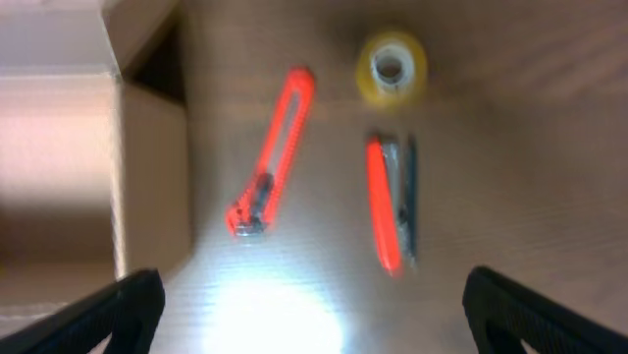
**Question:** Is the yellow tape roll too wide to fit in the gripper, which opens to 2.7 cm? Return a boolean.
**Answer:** true

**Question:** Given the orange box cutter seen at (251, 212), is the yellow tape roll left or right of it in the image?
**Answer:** right

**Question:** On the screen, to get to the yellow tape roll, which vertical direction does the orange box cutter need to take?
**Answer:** up

